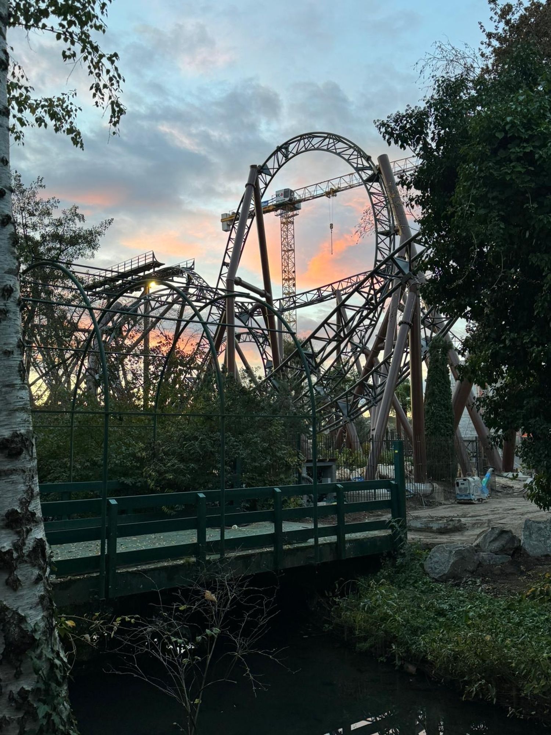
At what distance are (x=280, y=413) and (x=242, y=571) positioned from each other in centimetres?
597

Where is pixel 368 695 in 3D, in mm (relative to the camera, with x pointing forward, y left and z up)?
(6633, -963, -3381)

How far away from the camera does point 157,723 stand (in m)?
6.03

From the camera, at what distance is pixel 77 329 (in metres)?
14.6

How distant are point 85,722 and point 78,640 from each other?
1.03 m

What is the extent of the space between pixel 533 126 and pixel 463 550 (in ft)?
18.2

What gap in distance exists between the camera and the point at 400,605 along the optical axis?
25.6ft

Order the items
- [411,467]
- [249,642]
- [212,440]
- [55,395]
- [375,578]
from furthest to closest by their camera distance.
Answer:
[411,467] → [55,395] → [212,440] → [375,578] → [249,642]

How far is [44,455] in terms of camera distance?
12195 millimetres

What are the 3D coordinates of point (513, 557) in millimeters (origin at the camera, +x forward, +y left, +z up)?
(9500, -3515, -2805)

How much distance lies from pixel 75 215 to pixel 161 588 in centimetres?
1762

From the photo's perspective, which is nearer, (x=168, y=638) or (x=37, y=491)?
(x=37, y=491)

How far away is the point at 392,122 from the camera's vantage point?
9070 mm

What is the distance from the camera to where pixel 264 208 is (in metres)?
63.1

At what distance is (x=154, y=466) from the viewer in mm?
10781

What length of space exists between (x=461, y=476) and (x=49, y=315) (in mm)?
13466

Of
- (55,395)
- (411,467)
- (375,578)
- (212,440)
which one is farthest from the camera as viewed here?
(411,467)

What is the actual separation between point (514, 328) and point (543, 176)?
5.83 feet

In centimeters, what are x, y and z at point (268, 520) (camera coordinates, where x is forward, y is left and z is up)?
(782, 8, -186)

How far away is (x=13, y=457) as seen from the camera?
3.11 m

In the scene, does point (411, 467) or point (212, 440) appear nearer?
point (212, 440)

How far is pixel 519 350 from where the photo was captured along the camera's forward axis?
24.8ft
